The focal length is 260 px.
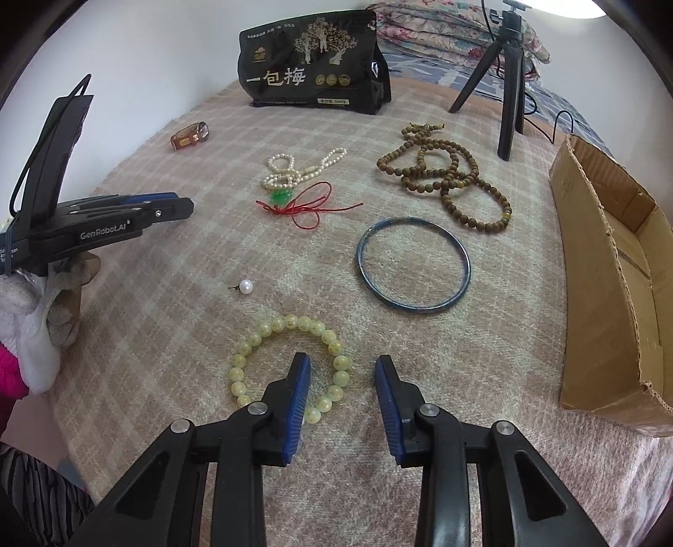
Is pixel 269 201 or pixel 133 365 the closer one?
pixel 133 365

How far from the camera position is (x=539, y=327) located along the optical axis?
0.396ft

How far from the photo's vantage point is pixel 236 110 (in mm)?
333

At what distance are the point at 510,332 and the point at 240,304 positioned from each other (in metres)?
0.158

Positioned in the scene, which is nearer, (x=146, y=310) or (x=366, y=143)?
(x=146, y=310)

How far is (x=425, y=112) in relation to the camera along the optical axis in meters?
0.272

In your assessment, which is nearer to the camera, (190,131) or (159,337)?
(159,337)

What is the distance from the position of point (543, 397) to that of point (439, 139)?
26.0 centimetres

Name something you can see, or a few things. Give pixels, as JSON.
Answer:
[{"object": "cardboard box", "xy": [609, 269]}, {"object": "yellow bead bracelet", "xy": [340, 362]}]

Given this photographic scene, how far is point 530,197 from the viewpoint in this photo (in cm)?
17.8

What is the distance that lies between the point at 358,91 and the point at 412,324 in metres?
0.295

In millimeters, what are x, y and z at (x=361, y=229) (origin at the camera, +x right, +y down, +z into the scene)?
(15, -41, 166)

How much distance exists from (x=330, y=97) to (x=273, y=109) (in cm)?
9.6

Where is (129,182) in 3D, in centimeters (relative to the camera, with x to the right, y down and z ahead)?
(-30.4, -16.0, 25.9)

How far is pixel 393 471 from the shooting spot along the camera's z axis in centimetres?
9.6

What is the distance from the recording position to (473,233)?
15.8 centimetres

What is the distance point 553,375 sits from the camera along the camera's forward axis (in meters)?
0.105

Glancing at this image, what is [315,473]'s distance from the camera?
98mm
